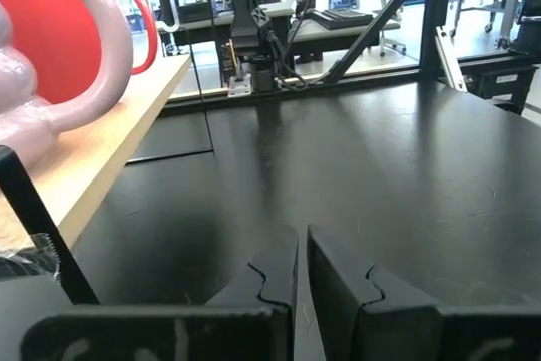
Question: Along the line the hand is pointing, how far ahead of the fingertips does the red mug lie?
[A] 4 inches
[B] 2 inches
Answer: [A] 4 inches

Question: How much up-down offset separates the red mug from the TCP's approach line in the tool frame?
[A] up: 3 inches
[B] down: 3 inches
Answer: [A] up: 3 inches

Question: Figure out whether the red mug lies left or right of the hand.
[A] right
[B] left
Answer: [B] left

